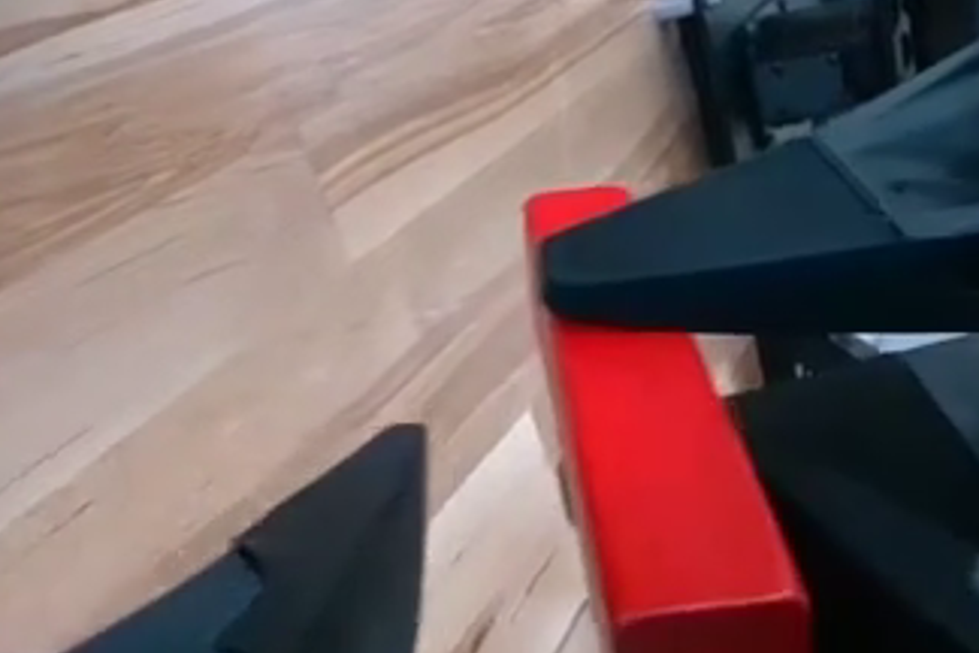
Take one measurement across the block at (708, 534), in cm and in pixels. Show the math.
Actual span ≈ 1.6 cm
Edges: (588, 561), (774, 520)
Span in the image = √((774 − 588)² + (561 − 520)²) = 190 px
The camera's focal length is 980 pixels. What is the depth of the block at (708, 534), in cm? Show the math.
Distance = focal length × actual span / span in the image = 980 × 1.6 / 190 = 8.3 cm
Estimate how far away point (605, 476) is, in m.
0.09
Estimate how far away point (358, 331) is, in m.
0.29
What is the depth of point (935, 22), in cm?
42.1
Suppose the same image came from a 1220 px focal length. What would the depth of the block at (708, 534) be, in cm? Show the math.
Distance = focal length × actual span / span in the image = 1220 × 1.6 / 190 = 10.3 cm
